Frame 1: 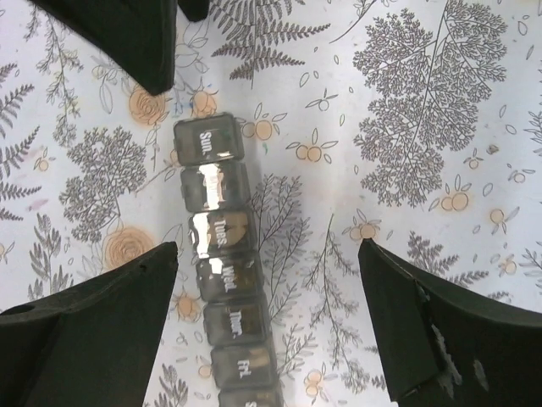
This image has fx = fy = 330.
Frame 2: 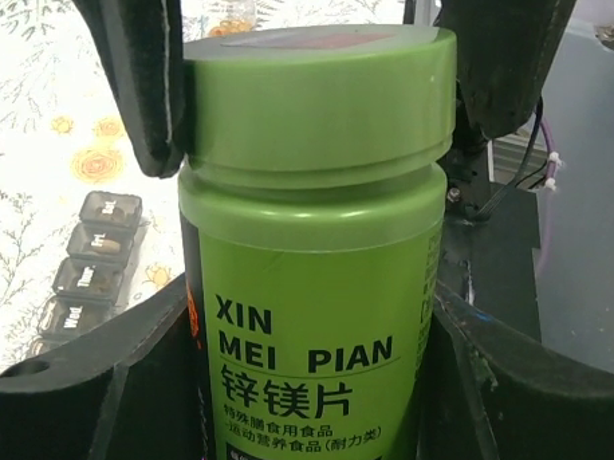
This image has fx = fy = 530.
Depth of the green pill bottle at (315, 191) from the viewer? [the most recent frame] 3.0 in
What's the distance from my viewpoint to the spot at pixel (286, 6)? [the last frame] 23.5 in
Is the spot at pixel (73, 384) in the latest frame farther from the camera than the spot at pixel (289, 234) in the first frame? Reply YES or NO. NO
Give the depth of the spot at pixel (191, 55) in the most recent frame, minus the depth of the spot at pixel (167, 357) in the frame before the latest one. -6.2 in
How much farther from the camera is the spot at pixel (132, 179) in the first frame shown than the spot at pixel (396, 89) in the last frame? 6.2 in
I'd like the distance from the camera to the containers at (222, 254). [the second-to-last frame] 8.0 in
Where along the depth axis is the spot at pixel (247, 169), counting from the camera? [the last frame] 3.0 in
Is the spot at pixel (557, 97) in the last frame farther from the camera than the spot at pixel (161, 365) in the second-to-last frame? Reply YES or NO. YES
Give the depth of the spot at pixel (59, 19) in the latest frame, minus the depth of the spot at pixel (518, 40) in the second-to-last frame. 12.9 in
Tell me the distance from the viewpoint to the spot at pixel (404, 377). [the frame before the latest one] 4.0 in
